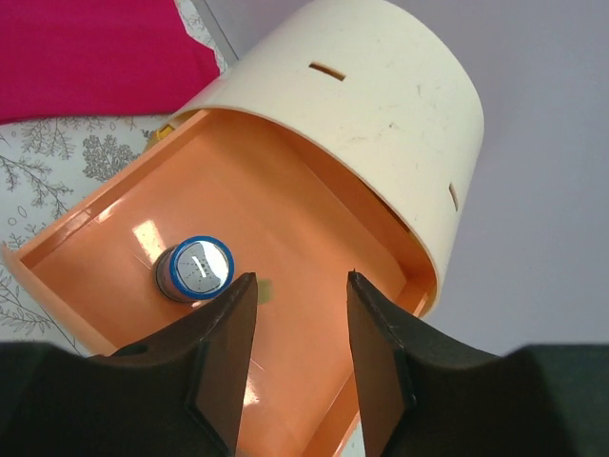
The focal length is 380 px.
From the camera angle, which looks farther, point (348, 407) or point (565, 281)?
point (565, 281)

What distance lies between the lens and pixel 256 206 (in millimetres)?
237

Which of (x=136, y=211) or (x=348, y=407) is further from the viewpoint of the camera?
(x=348, y=407)

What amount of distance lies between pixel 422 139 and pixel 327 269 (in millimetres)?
103

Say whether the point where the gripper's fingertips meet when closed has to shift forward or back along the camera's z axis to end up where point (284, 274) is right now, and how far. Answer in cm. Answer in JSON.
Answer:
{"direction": "forward", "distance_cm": 8.8}

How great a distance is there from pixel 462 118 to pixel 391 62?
2.82 inches

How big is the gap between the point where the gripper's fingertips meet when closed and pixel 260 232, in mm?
91

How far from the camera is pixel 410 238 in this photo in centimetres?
25.8

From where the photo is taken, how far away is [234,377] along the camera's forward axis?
10.1cm

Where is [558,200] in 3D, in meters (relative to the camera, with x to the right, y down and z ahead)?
(0.207, -0.026, 0.302)

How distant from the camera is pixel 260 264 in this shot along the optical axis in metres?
0.229

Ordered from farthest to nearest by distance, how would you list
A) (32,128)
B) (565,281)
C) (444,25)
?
1. (32,128)
2. (565,281)
3. (444,25)

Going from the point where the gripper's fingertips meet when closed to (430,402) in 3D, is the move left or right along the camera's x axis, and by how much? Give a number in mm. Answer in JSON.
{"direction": "right", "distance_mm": 19}

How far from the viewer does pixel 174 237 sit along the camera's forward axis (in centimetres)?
20.1

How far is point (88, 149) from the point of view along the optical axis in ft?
1.210

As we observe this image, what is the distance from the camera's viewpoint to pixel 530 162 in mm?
305

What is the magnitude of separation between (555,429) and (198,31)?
54.1 cm

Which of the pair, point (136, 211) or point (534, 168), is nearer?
point (136, 211)

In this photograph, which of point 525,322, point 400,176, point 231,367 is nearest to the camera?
point 231,367

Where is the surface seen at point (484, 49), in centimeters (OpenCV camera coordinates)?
(14.2, -14.4, 29.2)

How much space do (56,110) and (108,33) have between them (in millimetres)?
110

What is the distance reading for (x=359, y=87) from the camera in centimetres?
21.7

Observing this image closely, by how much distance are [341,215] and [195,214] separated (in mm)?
104

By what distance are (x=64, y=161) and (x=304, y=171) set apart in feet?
0.821

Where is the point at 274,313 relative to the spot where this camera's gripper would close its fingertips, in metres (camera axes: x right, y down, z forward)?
(-0.017, 0.030, 0.078)

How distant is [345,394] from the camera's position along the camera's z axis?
23.2 centimetres

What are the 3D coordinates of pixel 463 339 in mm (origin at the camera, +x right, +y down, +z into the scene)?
(191, 128, 447)
